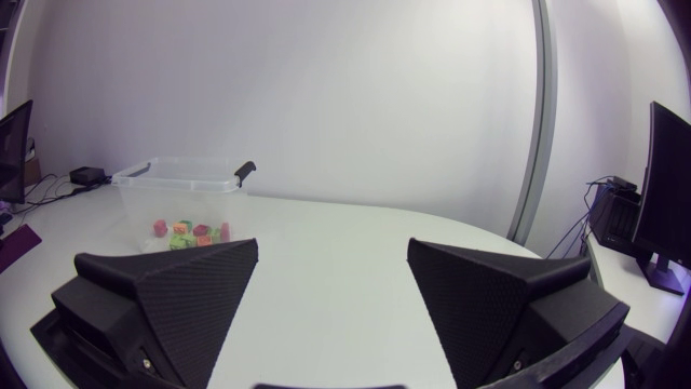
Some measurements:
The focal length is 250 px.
Measured in 3D, the distance from point (129, 162) to point (161, 145) is ten inches.
Measured in 3D, the distance from point (134, 199) to point (431, 375) is twenty-two inches.
Measured in 3D, the distance from point (373, 200) to point (165, 223) is twenty-four inches.
Compared with point (305, 300), point (373, 200) is farther from the lens by seventeen inches.
